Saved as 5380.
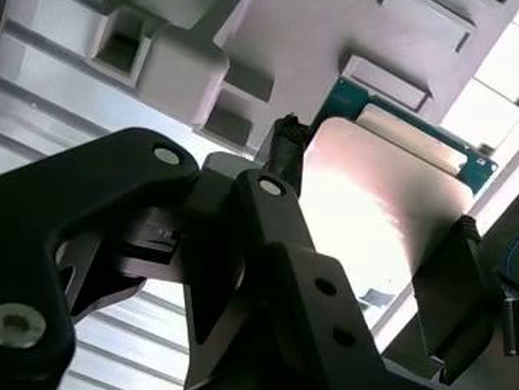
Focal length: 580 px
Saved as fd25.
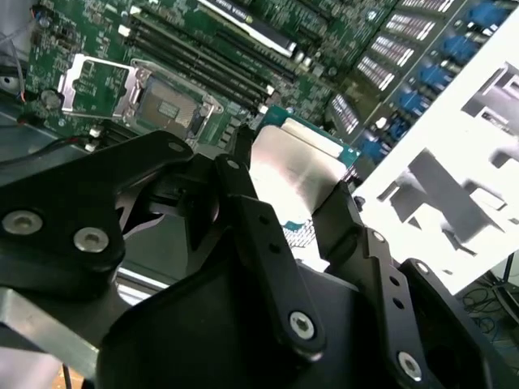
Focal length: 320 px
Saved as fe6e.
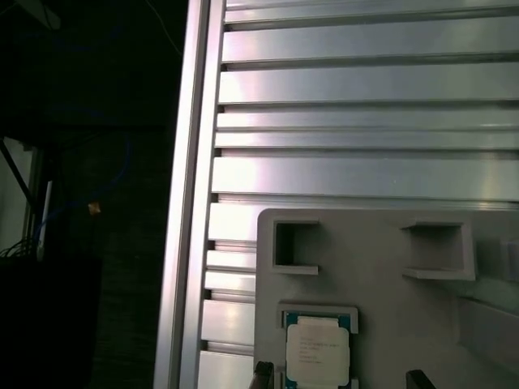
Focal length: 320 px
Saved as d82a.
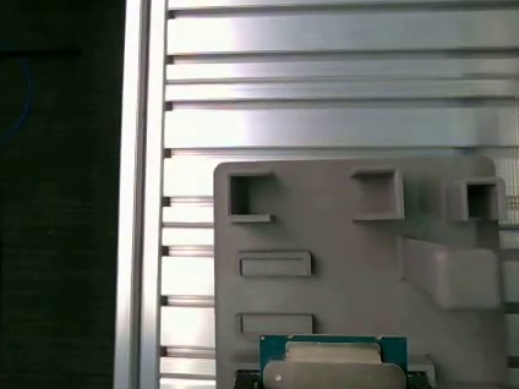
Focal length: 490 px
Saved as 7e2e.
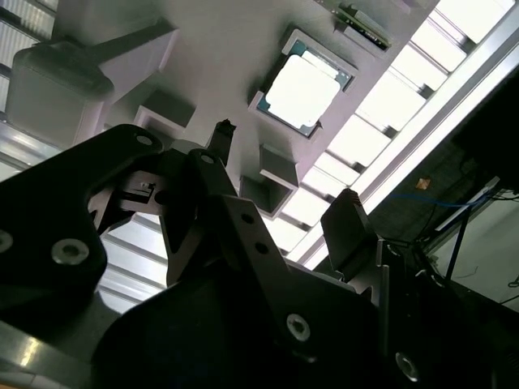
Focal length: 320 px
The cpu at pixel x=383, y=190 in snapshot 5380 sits 15.0 cm from the camera.
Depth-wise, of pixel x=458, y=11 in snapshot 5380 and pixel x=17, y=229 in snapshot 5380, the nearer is pixel x=17, y=229 in snapshot 5380.
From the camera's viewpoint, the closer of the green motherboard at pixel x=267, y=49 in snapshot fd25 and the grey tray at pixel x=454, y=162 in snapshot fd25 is the green motherboard.
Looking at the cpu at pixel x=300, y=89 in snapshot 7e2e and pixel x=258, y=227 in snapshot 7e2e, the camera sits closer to pixel x=258, y=227 in snapshot 7e2e.
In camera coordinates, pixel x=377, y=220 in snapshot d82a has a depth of 37.9 cm.
